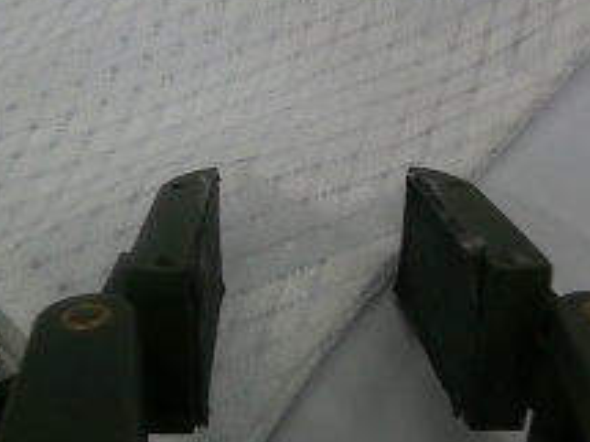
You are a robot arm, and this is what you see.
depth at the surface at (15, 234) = 10.7 cm
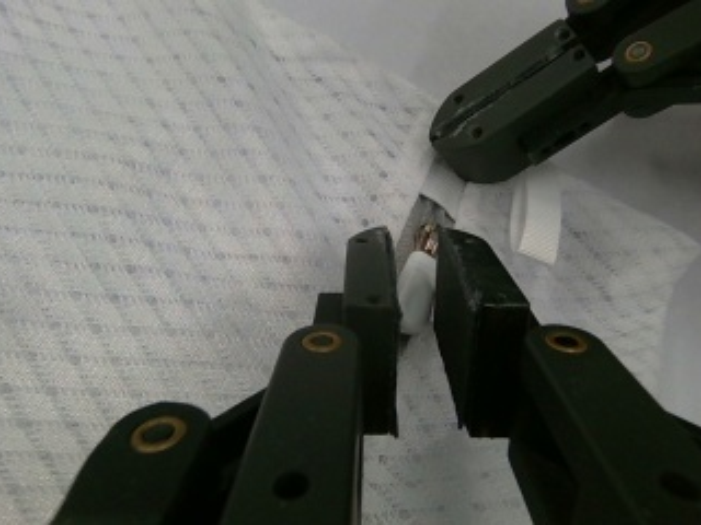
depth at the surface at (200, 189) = 11.2 cm
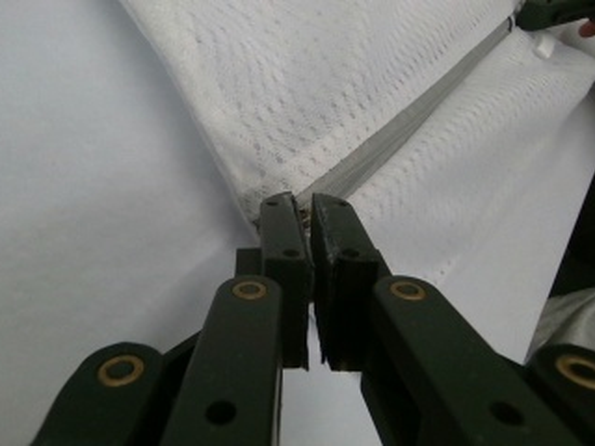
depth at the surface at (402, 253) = 17.3 cm
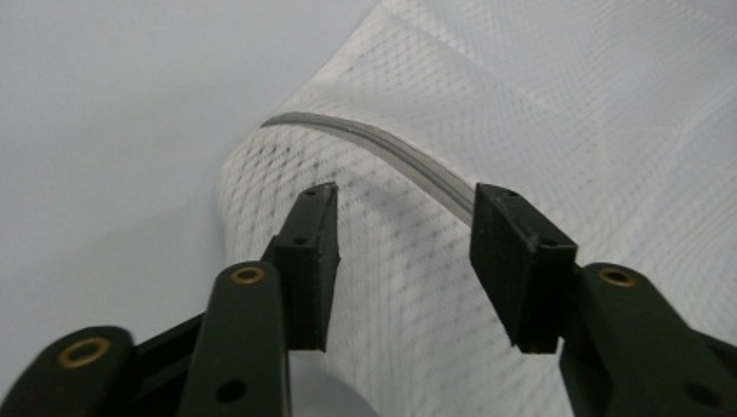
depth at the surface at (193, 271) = 14.5 cm
